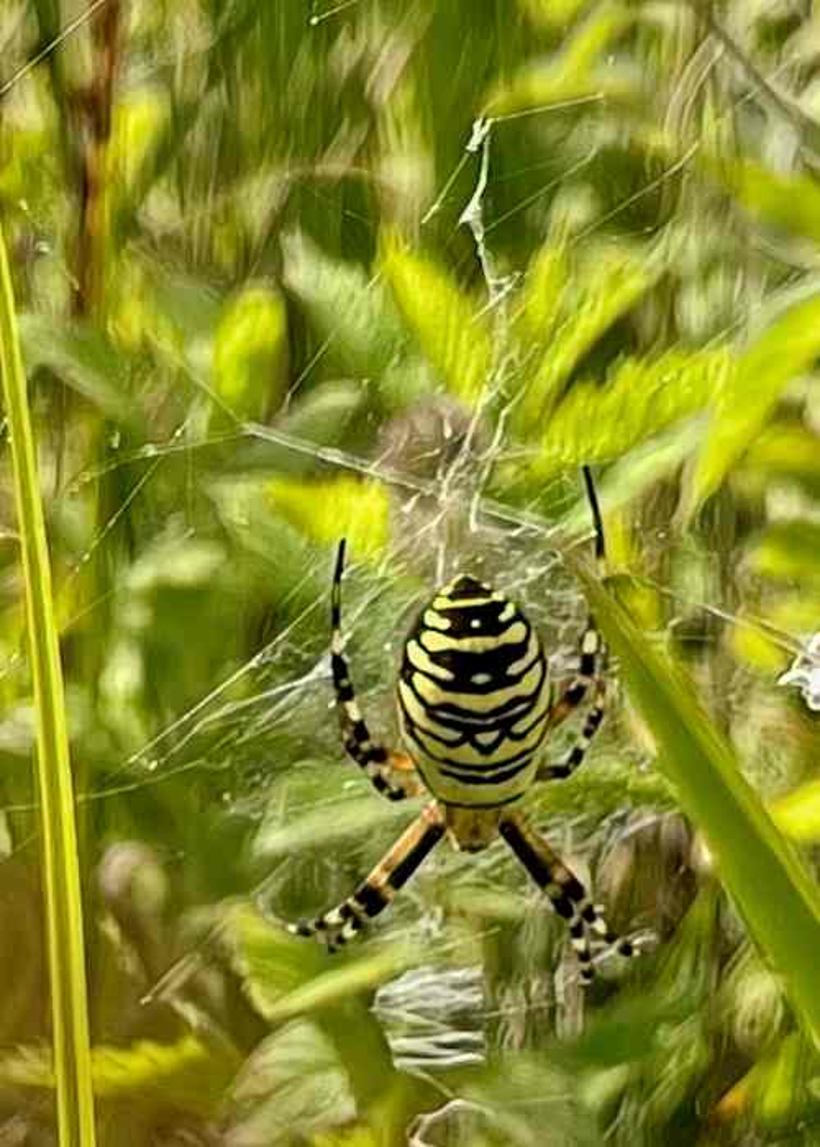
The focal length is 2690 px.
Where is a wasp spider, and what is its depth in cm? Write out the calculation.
Location: (473, 746)
Edge pixels: (468, 849), (586, 471)
Size in the image = √((586 - 468)² + (849 - 471)²) = 396 px
True size ≈ 2.8 cm
Depth = focal length × true size / size in the image = 2690 × 2.8 / 396 = 19.0 cm
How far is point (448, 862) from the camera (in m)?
0.200
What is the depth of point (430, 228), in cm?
19.7
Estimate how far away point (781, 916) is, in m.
0.145
